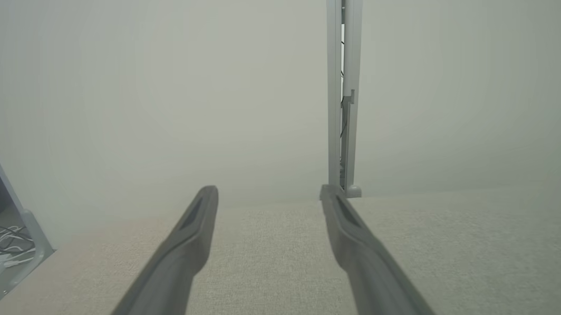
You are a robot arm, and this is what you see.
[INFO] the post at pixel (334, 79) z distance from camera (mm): 634
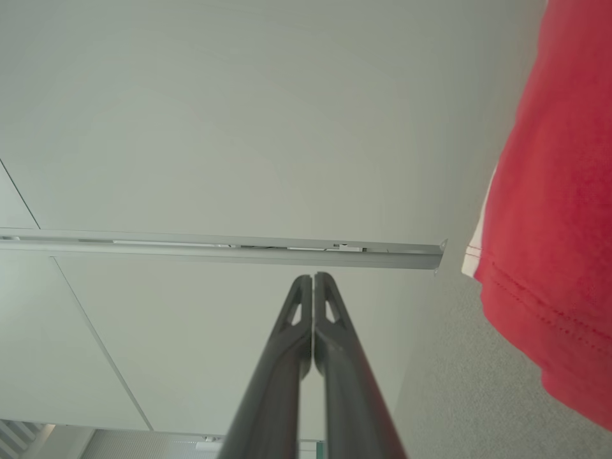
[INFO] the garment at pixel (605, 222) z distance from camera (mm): 100
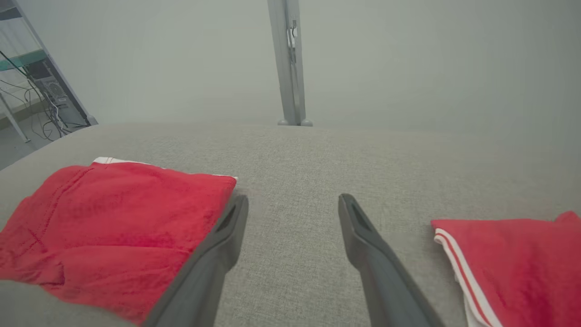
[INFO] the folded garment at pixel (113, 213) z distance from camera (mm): 190
